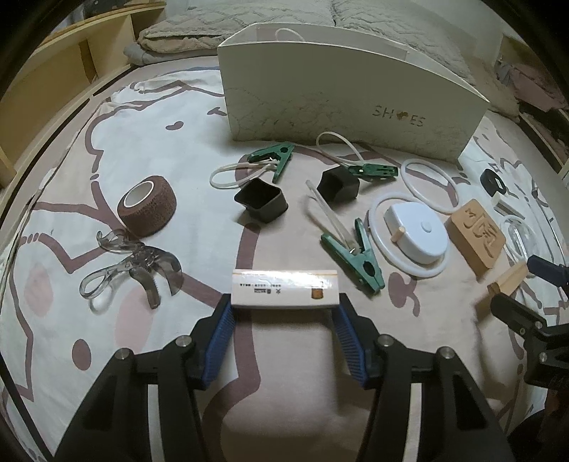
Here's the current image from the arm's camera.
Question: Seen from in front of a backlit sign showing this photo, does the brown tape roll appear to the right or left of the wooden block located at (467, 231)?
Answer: left

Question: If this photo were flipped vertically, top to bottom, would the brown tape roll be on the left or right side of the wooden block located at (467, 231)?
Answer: left

